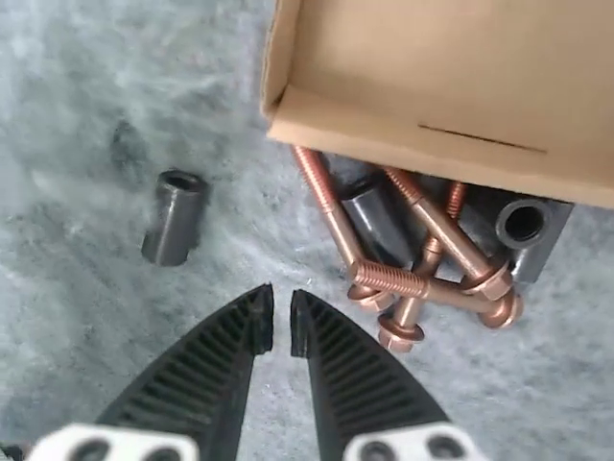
> Taking depth into account, what's the distance between point (271, 360) and the lone dark sleeve at (172, 215)? Use centimeters. No need to be exact.
8
> From where this photo was taken, how far away is the lone dark sleeve at (172, 215)? Use centimeters. No need to be exact.
17
> What's nearer the camera in this picture, point (316, 313) or point (303, 417)?
point (316, 313)
> If I drew a straight line from point (201, 217) to point (303, 417), how long would it be? Use centimeters. No need to be exact.
11
> how far apart point (316, 313) and point (430, 357)
Use centimeters. No need to be exact.
10
> Please determine whether point (430, 357) is closer to the camera than point (505, 278). Answer yes or no.
no
> I need to know: is point (83, 432) nearer the camera than point (201, 217) is? Answer yes or no.
yes
> I'd like the distance from the camera to point (271, 360). Use centimeters. No need to be exact.
20
